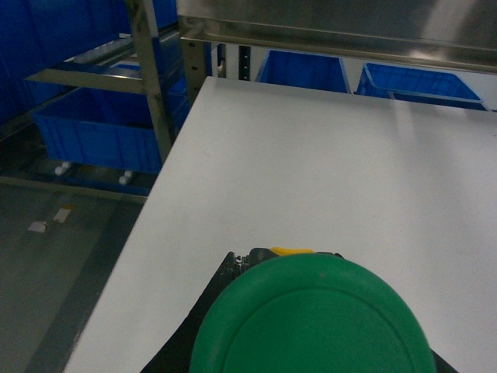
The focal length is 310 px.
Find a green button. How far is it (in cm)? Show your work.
Pixel: (311, 318)
Edges: (206, 312), (412, 312)
Size in the image = 412 - 206 = 206 px
Real size ~ 4.6 cm
Distance from the camera = focal length * real size / size in the image = 310 * 4.6 / 206 = 6.9 cm
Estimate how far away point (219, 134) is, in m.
0.451
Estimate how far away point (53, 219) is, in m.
1.254
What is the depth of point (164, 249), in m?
0.323
